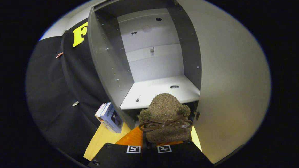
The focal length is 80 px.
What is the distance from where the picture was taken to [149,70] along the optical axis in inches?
21.81

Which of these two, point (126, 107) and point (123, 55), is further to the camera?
point (123, 55)

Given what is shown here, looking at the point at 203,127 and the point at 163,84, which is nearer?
the point at 203,127

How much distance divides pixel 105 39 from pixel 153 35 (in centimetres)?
28.8

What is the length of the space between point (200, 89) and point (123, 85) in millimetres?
361

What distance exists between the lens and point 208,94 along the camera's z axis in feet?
0.730

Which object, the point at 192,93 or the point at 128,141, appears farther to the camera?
the point at 192,93

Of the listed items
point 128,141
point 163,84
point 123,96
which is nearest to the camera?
point 128,141

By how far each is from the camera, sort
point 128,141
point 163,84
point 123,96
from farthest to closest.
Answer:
point 163,84, point 123,96, point 128,141

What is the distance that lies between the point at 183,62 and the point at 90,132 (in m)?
1.247

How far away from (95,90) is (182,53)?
30.49 inches

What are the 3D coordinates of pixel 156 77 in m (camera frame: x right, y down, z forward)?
(0.046, -0.054, 0.572)

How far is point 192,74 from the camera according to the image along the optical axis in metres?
0.393

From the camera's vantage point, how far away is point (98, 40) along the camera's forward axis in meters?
0.221

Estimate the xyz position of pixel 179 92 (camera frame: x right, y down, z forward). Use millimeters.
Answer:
(134, 42, 353)

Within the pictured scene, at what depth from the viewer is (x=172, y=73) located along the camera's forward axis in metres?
0.550

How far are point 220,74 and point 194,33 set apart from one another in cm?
20.3

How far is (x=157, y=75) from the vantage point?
565 millimetres

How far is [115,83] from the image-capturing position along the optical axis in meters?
0.325

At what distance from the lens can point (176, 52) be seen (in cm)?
47.7

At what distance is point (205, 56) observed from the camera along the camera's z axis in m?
0.201

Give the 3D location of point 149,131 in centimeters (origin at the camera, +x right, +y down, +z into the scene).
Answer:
(0.1, 7.4, 9.9)

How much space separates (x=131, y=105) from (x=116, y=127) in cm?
30.2
